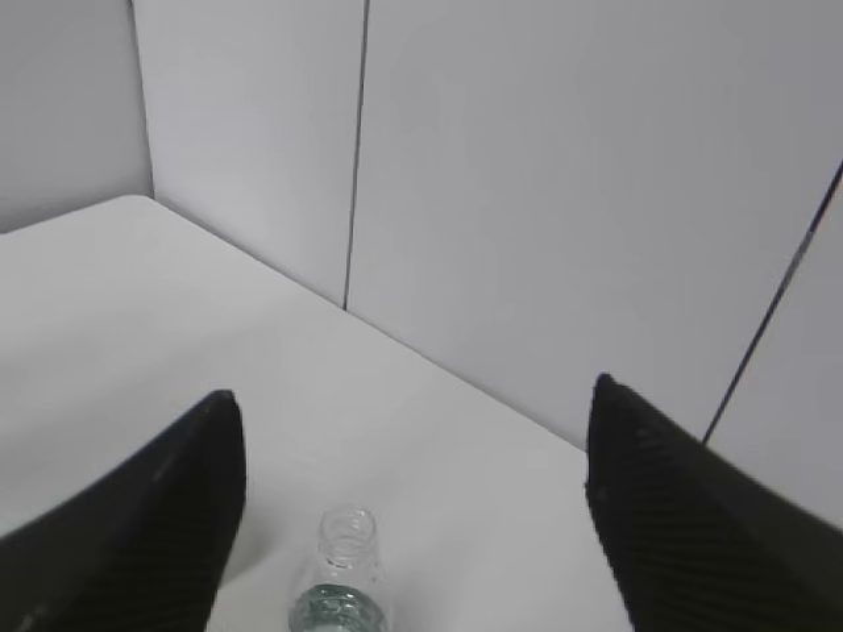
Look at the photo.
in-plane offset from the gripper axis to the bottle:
0.04m left, then 0.21m down
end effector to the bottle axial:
0.15m
